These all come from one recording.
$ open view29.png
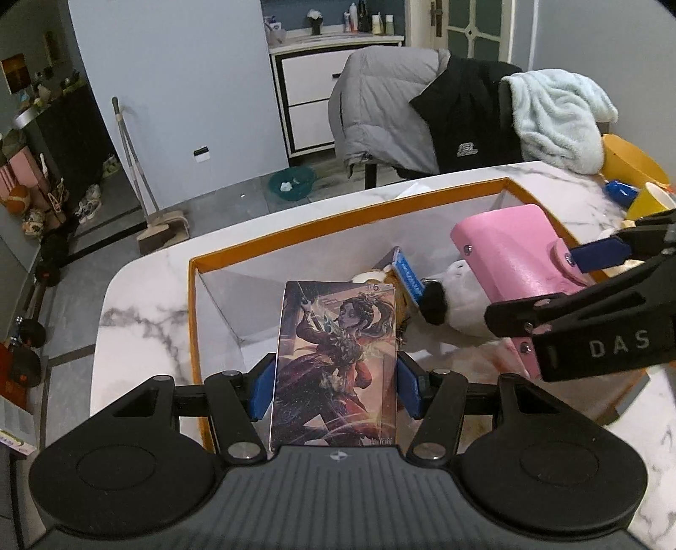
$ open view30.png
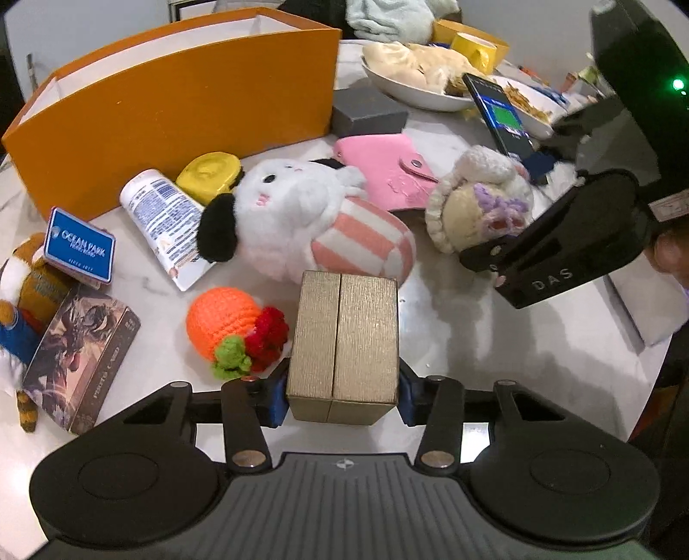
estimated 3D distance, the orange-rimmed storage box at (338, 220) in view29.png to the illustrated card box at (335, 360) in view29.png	12.0 centimetres
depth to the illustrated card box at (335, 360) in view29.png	12.6 centimetres
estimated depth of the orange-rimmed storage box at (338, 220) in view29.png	22.0 centimetres
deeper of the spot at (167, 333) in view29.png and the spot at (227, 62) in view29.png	The spot at (227, 62) in view29.png
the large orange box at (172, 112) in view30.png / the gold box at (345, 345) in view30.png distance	18.9 centimetres
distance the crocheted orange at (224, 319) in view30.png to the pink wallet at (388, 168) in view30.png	16.0 centimetres
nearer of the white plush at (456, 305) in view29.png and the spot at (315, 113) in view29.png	The white plush at (456, 305) in view29.png
